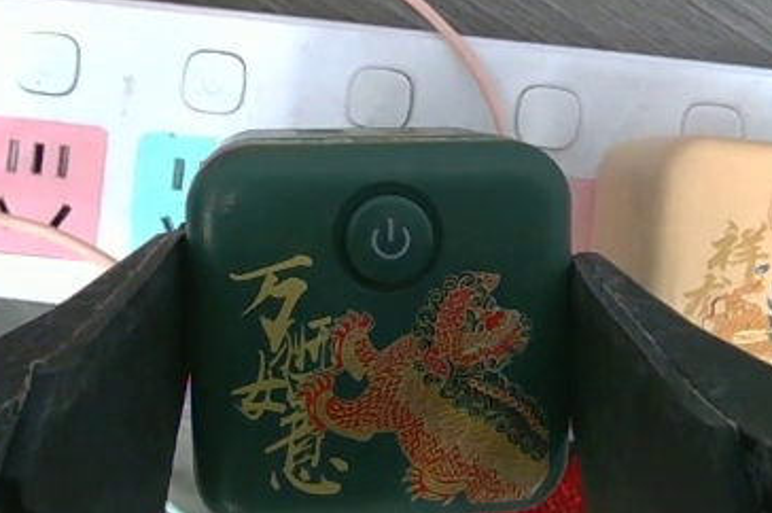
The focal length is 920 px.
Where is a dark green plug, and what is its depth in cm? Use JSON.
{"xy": [378, 238], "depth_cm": 12.9}
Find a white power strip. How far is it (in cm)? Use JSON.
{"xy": [54, 100], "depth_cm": 22.9}
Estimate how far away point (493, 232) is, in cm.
13.2
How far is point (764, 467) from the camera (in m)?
0.069
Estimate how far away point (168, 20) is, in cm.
22.9
